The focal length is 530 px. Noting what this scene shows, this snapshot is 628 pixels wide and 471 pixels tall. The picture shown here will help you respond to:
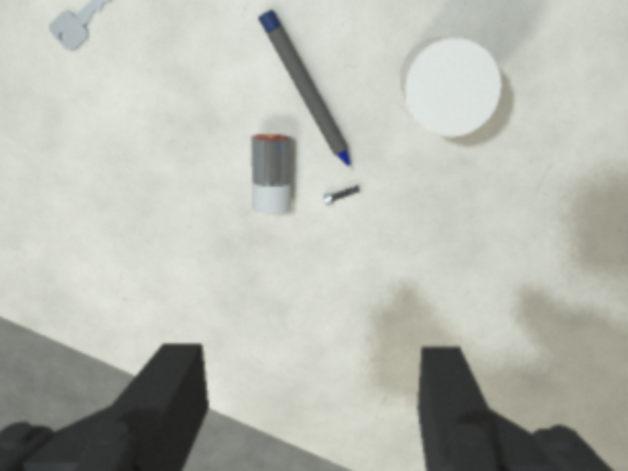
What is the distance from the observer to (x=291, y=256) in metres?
0.397

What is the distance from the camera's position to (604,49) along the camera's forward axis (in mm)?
320

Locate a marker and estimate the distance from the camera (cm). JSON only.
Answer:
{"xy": [305, 86], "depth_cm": 34.1}

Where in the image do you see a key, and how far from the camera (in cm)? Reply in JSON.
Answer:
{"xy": [78, 21], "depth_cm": 35.2}

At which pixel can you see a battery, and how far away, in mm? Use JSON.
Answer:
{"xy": [271, 173], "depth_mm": 349}

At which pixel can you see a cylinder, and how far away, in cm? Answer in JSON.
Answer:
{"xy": [450, 84], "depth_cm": 26.8}

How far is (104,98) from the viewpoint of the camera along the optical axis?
37.1 centimetres

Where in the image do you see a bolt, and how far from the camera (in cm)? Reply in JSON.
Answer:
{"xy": [340, 193], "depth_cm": 36.8}

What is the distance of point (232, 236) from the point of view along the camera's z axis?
396mm

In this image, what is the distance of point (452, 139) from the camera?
1.154 feet

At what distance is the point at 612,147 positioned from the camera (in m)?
0.340

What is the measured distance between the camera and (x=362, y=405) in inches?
17.23

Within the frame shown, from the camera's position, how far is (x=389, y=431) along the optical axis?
0.445m
